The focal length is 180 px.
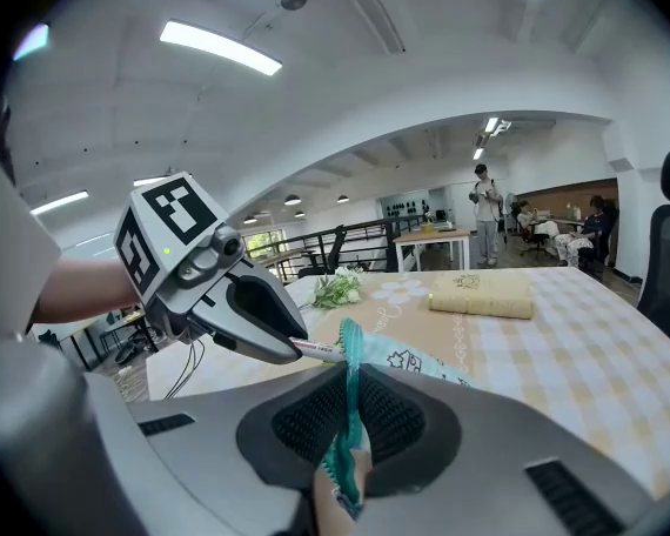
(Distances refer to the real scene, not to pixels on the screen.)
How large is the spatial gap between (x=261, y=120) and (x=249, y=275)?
168.25 inches

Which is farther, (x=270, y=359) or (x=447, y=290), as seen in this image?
(x=447, y=290)

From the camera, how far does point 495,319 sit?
0.261 m

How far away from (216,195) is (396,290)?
18.175 feet

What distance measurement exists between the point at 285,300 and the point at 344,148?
295.6 cm

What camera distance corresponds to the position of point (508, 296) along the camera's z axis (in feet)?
0.818

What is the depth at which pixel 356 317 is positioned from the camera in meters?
0.422

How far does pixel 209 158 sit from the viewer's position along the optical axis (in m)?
3.489

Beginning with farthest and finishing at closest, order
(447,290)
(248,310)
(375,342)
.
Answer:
1. (447,290)
2. (248,310)
3. (375,342)

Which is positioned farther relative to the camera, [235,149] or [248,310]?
[235,149]

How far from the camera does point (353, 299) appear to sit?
0.504 metres

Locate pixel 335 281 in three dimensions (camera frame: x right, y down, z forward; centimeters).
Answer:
(0.2, 4.2, 54.7)

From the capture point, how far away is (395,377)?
80 millimetres

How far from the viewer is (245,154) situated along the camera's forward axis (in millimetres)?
3500

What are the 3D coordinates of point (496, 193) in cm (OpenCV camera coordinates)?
(290.1, -141.8, 236.7)

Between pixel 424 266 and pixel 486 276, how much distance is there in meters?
3.101

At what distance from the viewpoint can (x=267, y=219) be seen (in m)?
5.151
